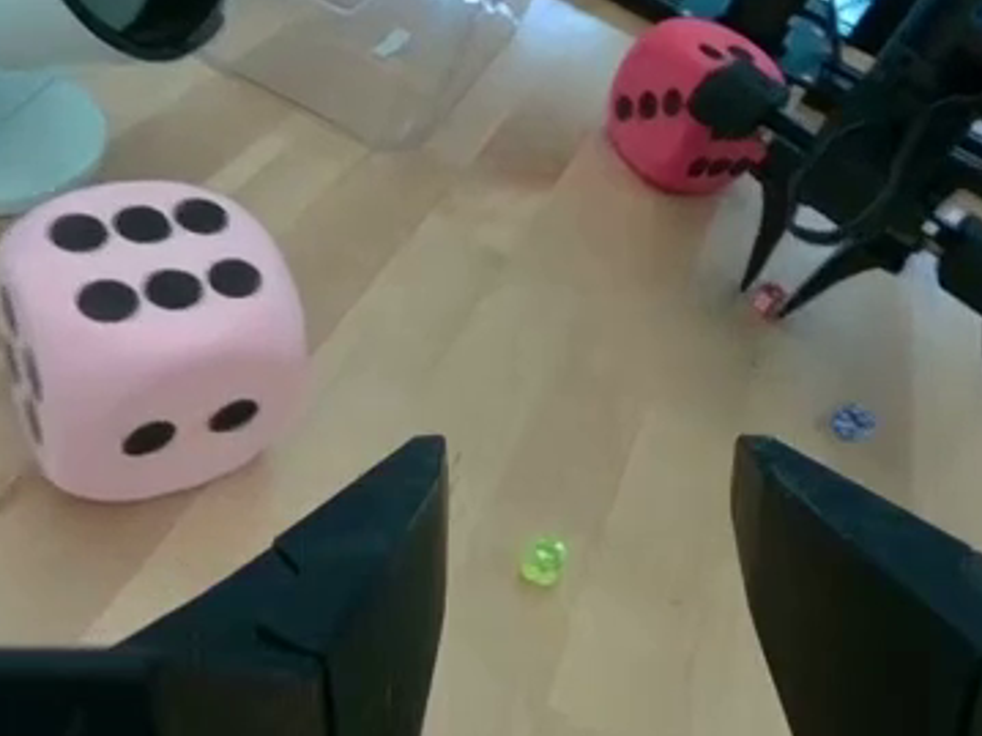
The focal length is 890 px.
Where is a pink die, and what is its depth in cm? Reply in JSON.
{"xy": [149, 313], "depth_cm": 28.5}
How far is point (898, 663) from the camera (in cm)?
6.9
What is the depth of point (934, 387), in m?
0.606
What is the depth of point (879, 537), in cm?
7.8
